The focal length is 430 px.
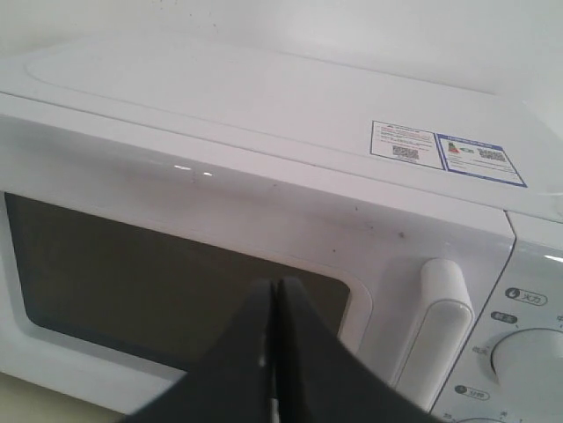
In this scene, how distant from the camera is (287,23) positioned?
0.503 metres

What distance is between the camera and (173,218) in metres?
0.249

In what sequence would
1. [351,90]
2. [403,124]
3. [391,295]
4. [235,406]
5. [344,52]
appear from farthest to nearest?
[344,52] > [351,90] > [403,124] > [391,295] > [235,406]

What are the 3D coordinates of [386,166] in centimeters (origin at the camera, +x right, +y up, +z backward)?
(6.3, 1.6, -25.5)

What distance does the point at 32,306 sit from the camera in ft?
1.109

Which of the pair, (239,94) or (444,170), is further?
(239,94)

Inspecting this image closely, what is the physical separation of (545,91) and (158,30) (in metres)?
0.445

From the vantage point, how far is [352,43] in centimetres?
49.6

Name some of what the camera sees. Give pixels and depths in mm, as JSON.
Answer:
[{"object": "vertical bar handle", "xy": [442, 322], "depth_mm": 194}, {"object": "round dial", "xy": [528, 353], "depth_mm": 219}]

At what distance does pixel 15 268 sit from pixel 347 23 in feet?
1.310

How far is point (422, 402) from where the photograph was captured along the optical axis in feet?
0.729

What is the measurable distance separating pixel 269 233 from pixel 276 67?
0.253 metres

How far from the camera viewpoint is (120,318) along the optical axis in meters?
0.317

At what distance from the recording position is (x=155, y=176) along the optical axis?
0.779 ft

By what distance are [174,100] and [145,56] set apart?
124 millimetres

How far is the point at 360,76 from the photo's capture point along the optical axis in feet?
1.502

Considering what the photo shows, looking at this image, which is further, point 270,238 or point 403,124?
point 403,124

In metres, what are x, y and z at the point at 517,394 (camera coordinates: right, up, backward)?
(0.126, -0.106, -0.232)
